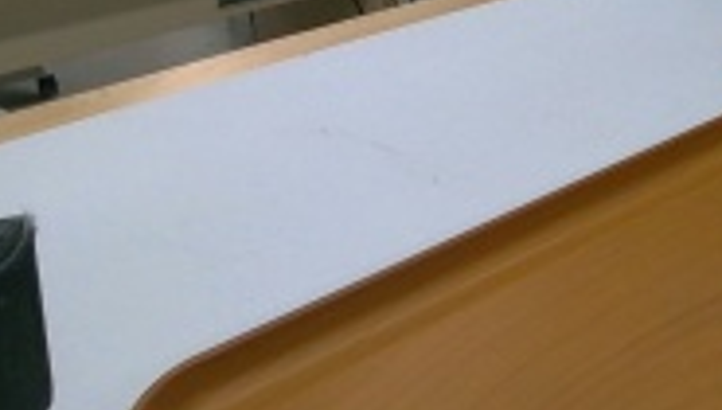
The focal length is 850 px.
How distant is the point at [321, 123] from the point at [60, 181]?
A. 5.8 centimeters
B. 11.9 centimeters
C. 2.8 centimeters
B
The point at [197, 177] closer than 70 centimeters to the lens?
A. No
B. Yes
B
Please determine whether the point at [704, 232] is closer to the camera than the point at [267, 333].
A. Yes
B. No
B
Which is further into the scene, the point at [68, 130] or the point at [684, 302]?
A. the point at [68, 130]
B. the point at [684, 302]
A
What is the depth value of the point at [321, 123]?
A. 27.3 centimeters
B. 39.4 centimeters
B
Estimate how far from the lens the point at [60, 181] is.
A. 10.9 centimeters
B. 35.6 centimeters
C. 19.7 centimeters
B
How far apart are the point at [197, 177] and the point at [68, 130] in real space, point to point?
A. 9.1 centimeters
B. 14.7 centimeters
A
